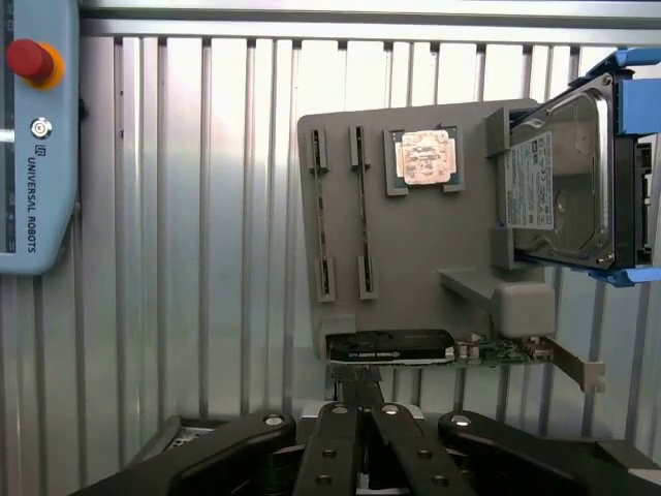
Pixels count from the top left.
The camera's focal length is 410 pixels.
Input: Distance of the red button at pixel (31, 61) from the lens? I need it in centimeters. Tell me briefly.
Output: The depth of the red button at pixel (31, 61) is 31.0 cm.
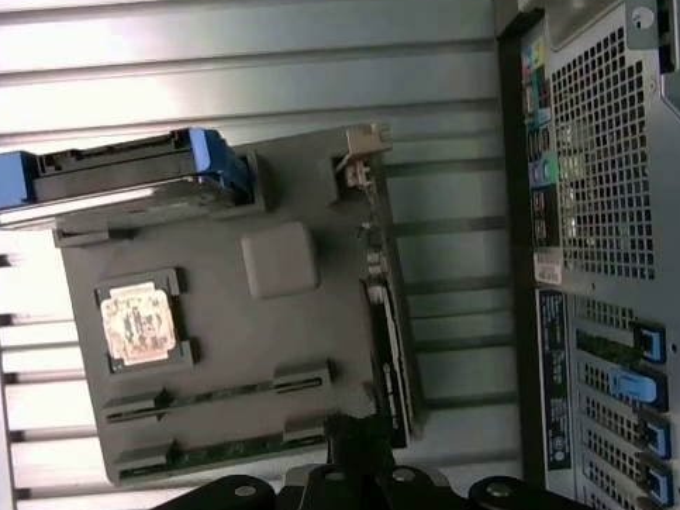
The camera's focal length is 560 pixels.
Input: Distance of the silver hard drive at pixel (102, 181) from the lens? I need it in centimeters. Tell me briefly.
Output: The depth of the silver hard drive at pixel (102, 181) is 21.2 cm.
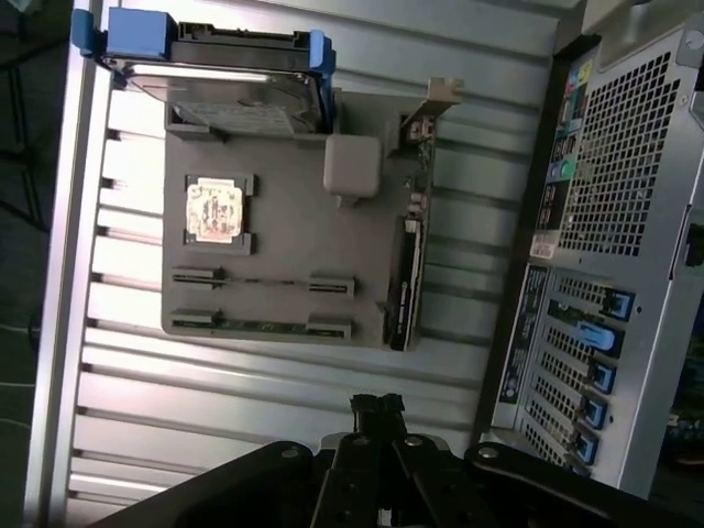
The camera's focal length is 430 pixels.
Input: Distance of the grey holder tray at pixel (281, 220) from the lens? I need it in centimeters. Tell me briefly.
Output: The depth of the grey holder tray at pixel (281, 220) is 35.3 cm.
